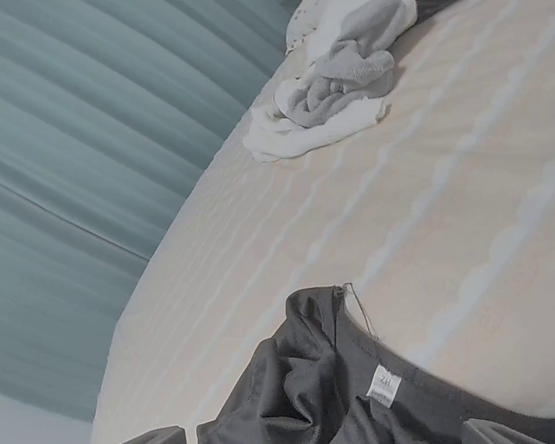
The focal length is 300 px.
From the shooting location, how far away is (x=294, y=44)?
112.2cm

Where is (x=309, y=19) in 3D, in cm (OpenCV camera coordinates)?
(8.7, -65.8, 90.5)

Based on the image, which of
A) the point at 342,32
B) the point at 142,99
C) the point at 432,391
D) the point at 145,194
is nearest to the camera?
the point at 432,391

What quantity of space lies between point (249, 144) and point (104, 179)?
1310 millimetres

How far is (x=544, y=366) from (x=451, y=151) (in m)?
0.169

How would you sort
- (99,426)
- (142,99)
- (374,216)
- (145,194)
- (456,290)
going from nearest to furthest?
(456,290), (374,216), (99,426), (142,99), (145,194)

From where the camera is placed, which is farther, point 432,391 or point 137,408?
point 137,408

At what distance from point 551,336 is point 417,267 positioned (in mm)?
94

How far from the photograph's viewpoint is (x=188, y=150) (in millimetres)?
1582

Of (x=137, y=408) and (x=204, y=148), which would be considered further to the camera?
(x=204, y=148)

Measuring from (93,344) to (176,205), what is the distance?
3.704 feet

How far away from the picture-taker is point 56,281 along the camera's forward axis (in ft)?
5.218

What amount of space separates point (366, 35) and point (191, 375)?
1.621 feet

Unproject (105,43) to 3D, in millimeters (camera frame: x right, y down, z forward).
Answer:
(-837, -878, 1299)

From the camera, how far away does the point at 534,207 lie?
5.24 inches

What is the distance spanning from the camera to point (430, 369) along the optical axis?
135 millimetres

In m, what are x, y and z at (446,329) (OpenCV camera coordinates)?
(0.092, 0.056, 0.141)

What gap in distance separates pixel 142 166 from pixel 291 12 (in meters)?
1.112

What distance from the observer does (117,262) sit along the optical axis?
1.662 metres

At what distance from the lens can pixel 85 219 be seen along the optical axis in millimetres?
1541

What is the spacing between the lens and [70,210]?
1.502 meters

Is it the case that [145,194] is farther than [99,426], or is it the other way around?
[145,194]

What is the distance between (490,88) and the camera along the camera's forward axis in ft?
0.686
